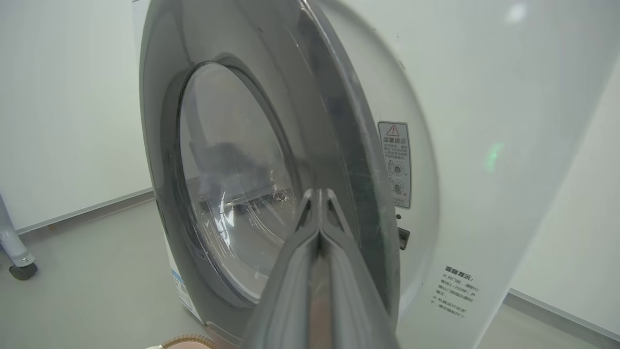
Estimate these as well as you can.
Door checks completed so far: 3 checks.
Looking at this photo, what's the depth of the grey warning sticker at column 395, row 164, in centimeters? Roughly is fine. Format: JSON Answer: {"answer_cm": 19}
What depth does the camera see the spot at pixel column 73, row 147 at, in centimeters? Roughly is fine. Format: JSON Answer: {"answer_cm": 73}
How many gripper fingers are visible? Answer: Two gripper fingers are visible.
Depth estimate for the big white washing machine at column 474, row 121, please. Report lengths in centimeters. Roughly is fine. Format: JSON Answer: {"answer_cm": 15}
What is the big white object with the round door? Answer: It is a front-loading washing machine.
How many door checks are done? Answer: 3 checks
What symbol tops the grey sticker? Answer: It has a red warning triangle at the top.
